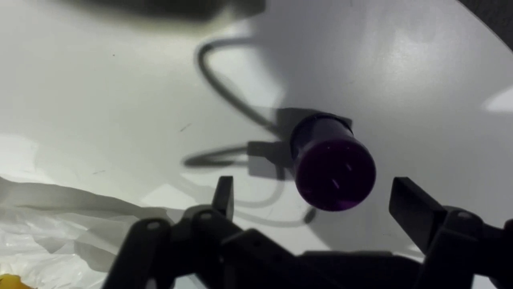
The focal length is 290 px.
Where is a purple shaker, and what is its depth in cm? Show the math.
Position in the image: (334, 161)
Edge pixels: (293, 167), (370, 155)
Apparent size = sqrt((370 - 293)**2 + (167 - 155)**2) = 78 px
Physical size ~ 4.1 cm
Depth = focal length * physical size / apparent size = 290 * 4.1 / 78 = 15.2 cm
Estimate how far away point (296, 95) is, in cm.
20.6
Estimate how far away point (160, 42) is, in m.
0.195
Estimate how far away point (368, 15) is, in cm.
18.3
